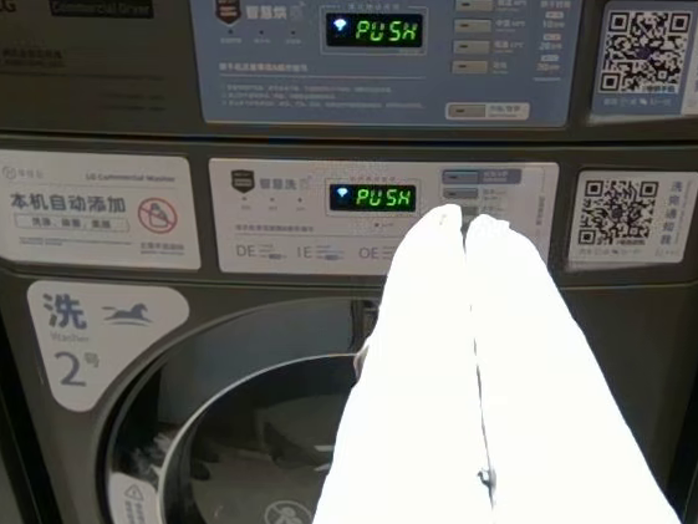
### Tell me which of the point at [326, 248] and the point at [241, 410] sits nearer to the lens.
the point at [326, 248]

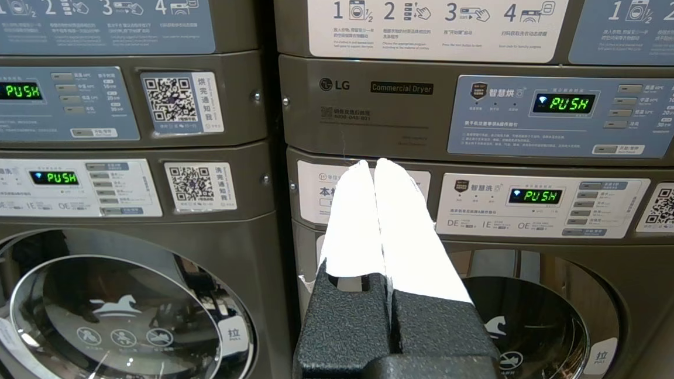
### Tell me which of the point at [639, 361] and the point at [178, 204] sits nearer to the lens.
the point at [178, 204]

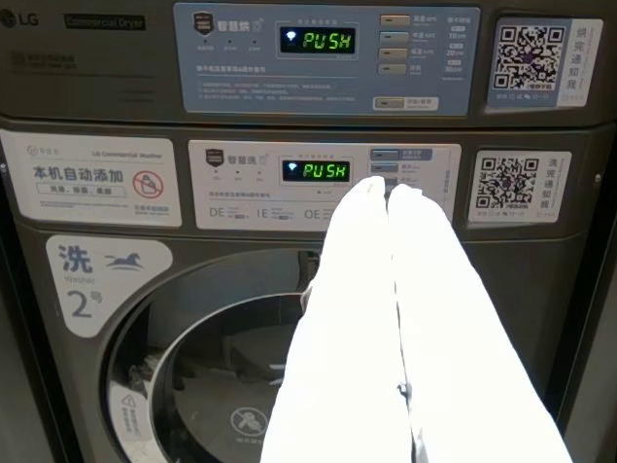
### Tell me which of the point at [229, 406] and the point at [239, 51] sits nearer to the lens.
the point at [239, 51]

